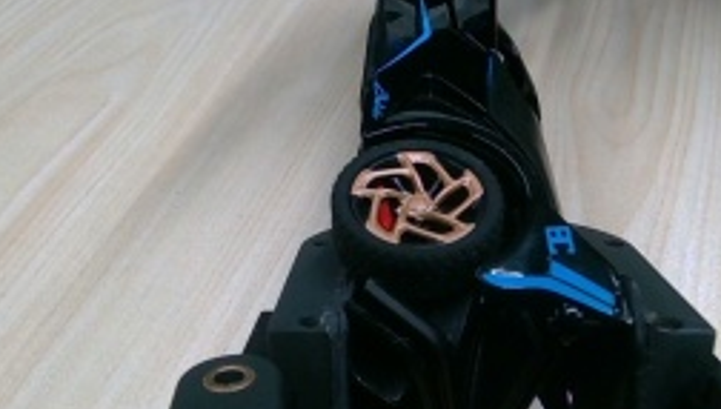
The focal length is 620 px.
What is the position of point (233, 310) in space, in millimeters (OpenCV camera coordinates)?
(-30, 25, 150)

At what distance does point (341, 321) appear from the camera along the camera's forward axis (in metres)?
0.075

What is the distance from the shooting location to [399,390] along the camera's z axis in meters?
0.079

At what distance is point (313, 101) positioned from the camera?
202 mm

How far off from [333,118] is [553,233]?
0.123 m

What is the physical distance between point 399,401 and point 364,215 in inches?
0.96

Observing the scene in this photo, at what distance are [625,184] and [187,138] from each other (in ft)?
0.424

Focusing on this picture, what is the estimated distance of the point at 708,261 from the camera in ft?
0.479

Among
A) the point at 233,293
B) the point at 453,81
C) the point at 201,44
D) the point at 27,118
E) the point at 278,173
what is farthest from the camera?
the point at 201,44

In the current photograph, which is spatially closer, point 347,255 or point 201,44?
point 347,255

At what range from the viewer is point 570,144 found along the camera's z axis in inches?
7.02

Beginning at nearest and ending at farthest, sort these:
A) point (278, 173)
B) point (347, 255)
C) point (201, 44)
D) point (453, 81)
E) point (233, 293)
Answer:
point (347, 255)
point (453, 81)
point (233, 293)
point (278, 173)
point (201, 44)

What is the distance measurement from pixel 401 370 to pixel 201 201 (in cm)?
11.1

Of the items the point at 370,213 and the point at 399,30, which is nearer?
the point at 370,213

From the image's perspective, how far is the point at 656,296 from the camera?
0.071m

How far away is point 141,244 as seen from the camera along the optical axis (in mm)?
167

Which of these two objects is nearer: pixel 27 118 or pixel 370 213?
pixel 370 213

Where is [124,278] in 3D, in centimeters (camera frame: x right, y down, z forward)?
(-5.9, 1.9, 16.0)

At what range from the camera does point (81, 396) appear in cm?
13.9

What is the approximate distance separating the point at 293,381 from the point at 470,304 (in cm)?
2.4

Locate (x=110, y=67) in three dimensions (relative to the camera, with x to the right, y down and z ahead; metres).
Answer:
(-0.086, -0.047, 0.224)

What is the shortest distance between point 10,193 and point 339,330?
0.149 metres

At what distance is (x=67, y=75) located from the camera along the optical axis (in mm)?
223
